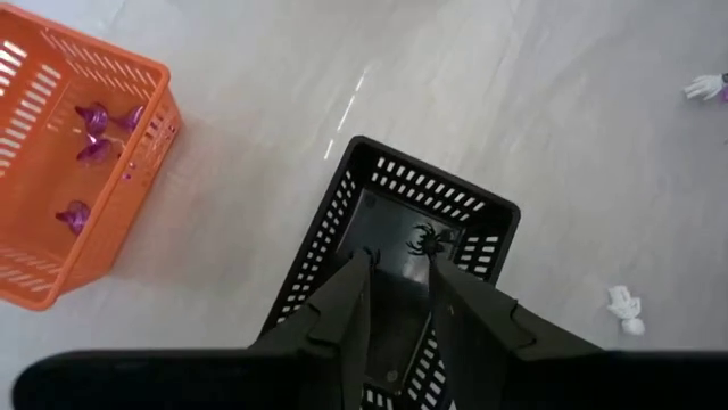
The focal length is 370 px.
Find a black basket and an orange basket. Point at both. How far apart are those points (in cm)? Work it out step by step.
Black basket: pixel (387, 228), depth ~ 26.6 cm
Orange basket: pixel (68, 171), depth ~ 25.7 cm
Difference in the image plane ~ 22.9 cm
Depth difference = 26.6 - 25.7 = 0.9 cm
Distance = sqrt(difference in the image plane**2 + depth difference**2) = sqrt(22.9**2 + 0.9**2) = 22.9 cm
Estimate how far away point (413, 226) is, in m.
0.27
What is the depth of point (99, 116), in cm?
26.2
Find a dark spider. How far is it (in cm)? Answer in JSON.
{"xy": [430, 238], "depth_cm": 26.6}
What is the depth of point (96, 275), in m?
0.23
